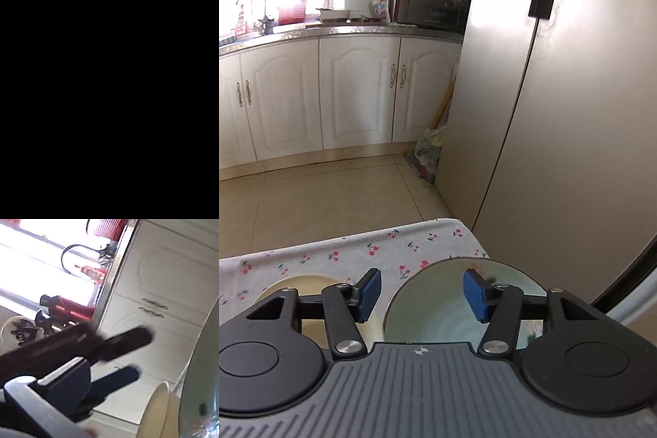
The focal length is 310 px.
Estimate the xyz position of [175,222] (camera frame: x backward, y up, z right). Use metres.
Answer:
(-1.255, 0.453, 0.270)

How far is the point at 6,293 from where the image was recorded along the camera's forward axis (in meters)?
2.258

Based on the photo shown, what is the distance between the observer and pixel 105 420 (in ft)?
5.868

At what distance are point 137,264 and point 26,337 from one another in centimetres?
113.4

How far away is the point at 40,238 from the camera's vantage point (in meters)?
2.047

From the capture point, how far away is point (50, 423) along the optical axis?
7.3 cm

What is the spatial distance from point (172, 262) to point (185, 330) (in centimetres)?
34.6

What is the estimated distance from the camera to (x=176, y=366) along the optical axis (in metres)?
1.587

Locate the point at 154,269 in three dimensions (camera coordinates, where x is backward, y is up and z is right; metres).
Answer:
(-1.369, 0.264, 0.201)

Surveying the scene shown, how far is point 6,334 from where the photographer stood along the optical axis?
2199mm

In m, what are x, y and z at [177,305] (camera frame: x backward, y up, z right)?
(-1.430, 0.106, 0.318)

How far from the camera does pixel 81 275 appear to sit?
2060 millimetres

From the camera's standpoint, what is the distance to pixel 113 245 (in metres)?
1.806

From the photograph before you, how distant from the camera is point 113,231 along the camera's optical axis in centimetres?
177.9
